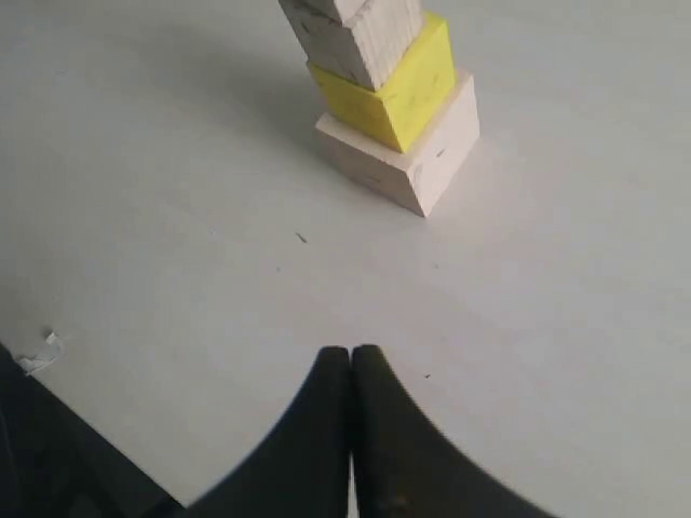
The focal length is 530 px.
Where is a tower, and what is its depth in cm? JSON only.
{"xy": [391, 103], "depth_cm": 30.4}
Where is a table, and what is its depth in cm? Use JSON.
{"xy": [163, 216], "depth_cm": 50.0}
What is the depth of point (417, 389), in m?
0.38
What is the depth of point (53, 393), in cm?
47.5
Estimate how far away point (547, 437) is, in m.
0.34
